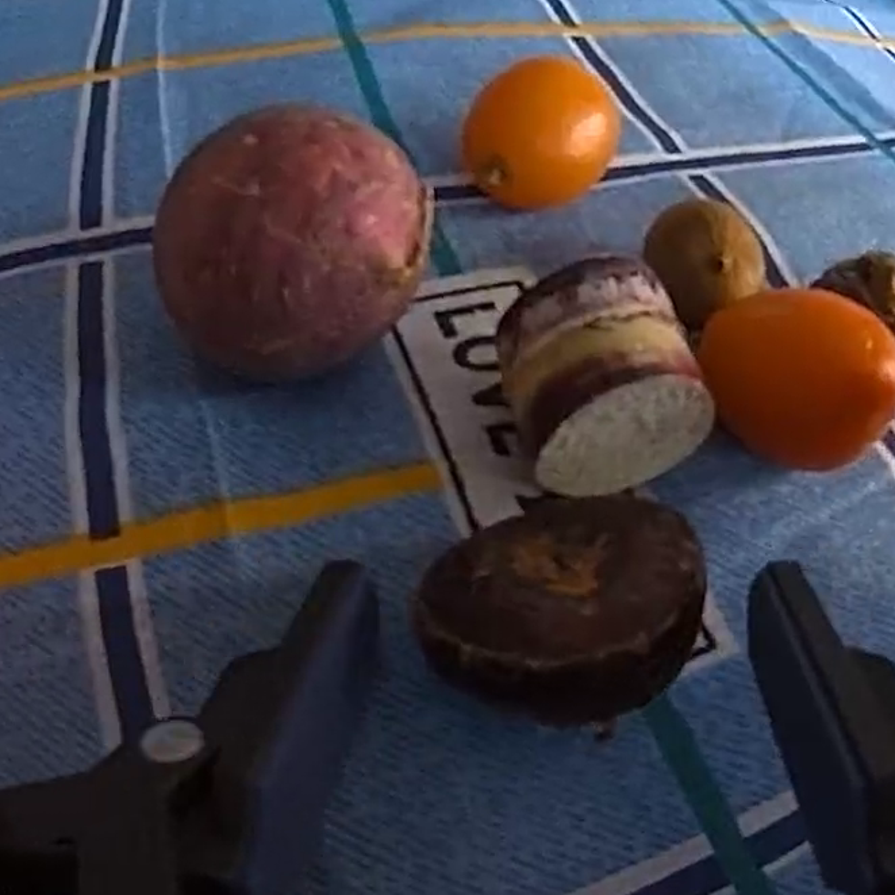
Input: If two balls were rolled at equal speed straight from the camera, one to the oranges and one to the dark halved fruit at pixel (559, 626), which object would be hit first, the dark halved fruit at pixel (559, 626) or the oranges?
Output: The dark halved fruit
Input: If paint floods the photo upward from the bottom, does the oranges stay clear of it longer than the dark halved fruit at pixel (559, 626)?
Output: Yes
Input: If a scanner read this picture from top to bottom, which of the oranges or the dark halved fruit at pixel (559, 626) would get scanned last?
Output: The dark halved fruit
